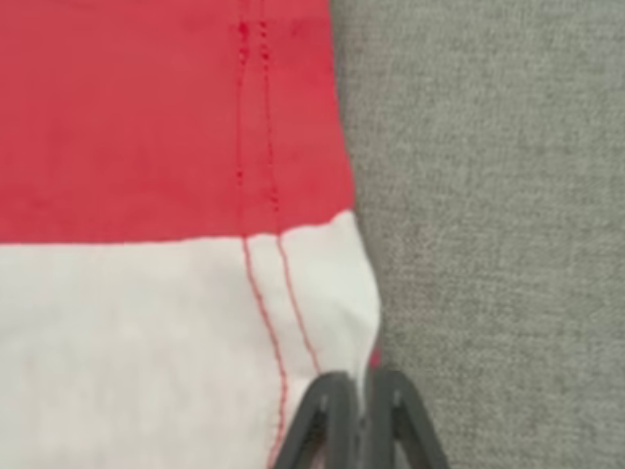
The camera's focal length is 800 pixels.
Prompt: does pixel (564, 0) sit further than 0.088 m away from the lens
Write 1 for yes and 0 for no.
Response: 1

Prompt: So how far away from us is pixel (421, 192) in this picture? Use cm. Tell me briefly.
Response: Pixel (421, 192) is at a depth of 15.6 cm.

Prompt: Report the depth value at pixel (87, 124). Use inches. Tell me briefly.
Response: Looking through the camera, pixel (87, 124) is about 6.5 in away.

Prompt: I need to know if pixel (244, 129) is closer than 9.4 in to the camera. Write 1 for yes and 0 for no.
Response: 1

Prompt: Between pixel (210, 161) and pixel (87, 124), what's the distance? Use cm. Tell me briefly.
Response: The estimated distance from pixel (87, 124) to pixel (210, 161) is 2.9 cm.

